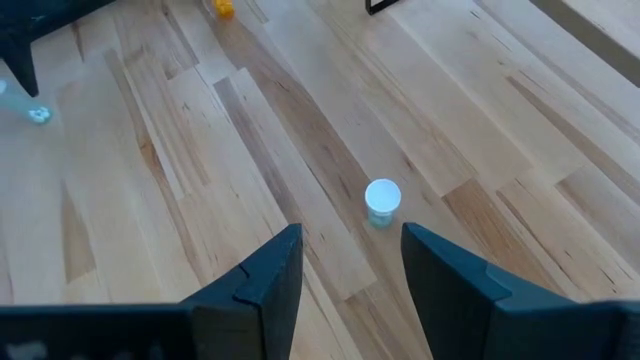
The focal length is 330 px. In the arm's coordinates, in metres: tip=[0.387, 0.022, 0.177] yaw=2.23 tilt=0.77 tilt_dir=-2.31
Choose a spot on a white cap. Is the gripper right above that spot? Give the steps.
White cap: at (383, 195)
Going straight down, the gripper lands at: (372, 285)
Offset right in the image ~ 0.012 m
Offset up in the image ~ 0.060 m
Image right, in the arm's axes = (cos(yaw), sin(yaw)) = (cos(2.23), sin(2.23)) = (-0.612, 0.790)
Image up, in the arm's axes = (-sin(yaw), cos(yaw)) = (-0.790, -0.612)
Move = offset right * image right + offset up * image up = 0.012 * (-0.612, 0.790) + 0.060 * (-0.790, -0.612) = (-0.055, -0.027) m
Target = tip + move = (0.387, 0.022) + (-0.055, -0.027) = (0.332, -0.005) m
Length of the move = sqrt((-0.055)**2 + (-0.027)**2) = 0.061 m
Lined up (within 0.02 m)? 0.061 >= 0.02, so no
